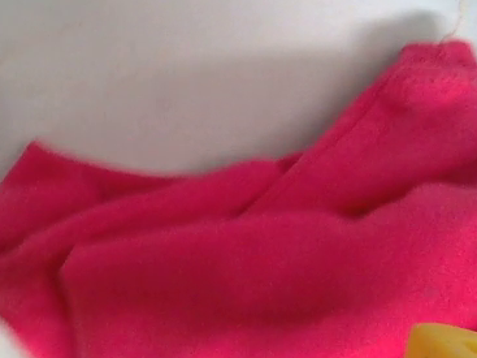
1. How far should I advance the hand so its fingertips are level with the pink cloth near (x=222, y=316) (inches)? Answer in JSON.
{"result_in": 0.7}
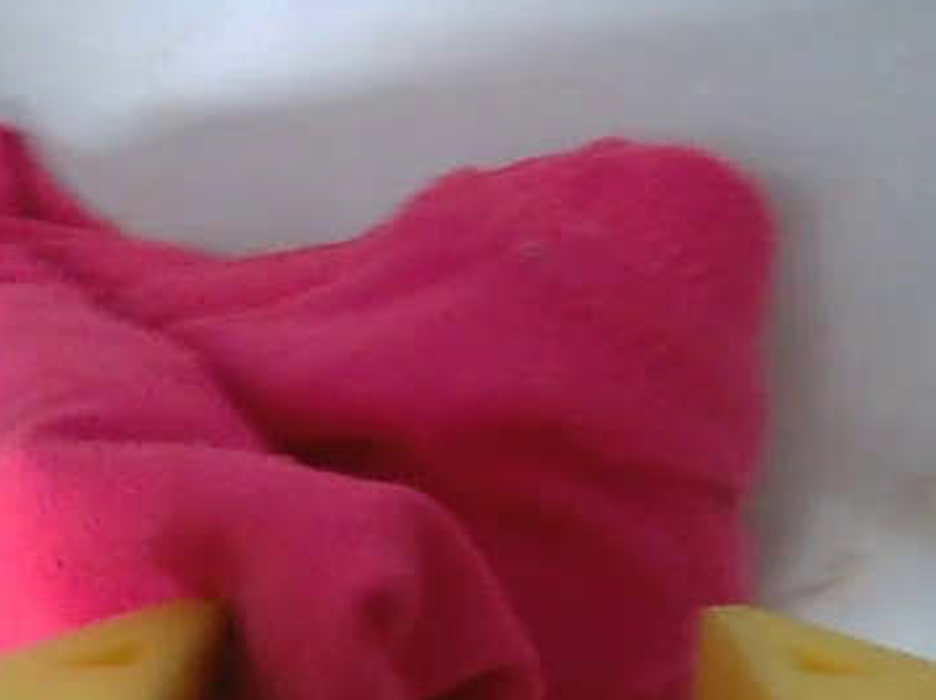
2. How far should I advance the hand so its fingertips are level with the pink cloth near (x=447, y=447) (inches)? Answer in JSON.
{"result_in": 0.6}
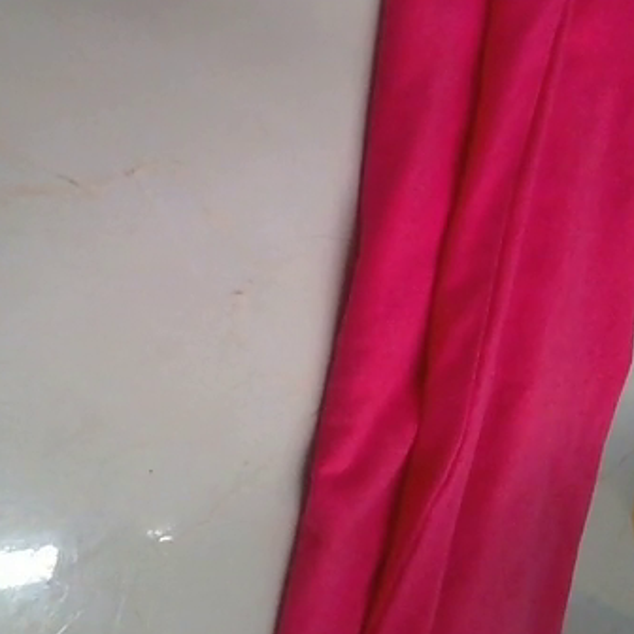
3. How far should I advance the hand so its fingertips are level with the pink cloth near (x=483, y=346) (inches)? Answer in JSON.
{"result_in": 4.4}
